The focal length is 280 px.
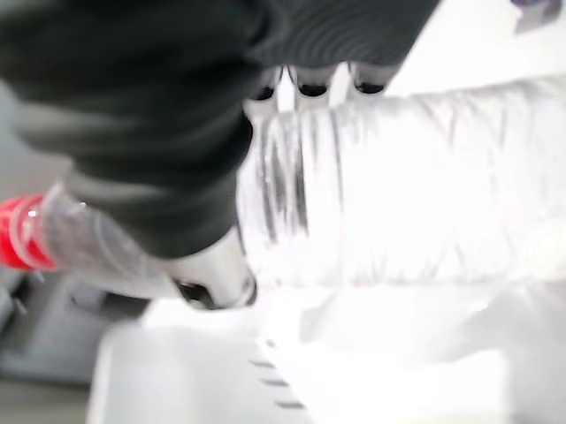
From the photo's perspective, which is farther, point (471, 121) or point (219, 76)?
point (471, 121)

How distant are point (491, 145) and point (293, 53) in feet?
0.213

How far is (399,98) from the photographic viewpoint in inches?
3.53

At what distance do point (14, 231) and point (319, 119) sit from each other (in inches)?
5.34

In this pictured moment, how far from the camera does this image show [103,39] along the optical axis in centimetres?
4.0

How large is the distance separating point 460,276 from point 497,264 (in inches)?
0.46

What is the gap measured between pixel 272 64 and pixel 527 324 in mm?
248

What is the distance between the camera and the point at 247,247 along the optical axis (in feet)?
0.325

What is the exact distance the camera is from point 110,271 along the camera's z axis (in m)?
0.111

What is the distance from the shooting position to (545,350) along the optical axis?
183 millimetres

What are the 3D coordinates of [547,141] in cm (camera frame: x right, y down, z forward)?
(8.0, -2.4, 8.0)

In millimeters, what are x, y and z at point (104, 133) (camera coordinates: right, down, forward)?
(-29, -16, 50)

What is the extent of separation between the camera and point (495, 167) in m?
0.083

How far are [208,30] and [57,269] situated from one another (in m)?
0.124

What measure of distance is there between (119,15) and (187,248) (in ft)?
0.162

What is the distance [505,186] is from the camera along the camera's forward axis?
0.274 feet

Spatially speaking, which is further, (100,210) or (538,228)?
(538,228)

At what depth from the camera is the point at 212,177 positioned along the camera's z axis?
0.061m

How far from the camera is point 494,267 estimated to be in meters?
0.095

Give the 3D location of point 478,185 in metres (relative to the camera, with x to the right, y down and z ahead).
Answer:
(0.063, -0.012, 0.084)

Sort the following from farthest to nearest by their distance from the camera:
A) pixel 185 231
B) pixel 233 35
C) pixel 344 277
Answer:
pixel 344 277
pixel 185 231
pixel 233 35

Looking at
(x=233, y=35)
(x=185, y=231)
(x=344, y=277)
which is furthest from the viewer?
(x=344, y=277)

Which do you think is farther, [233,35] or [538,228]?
[538,228]
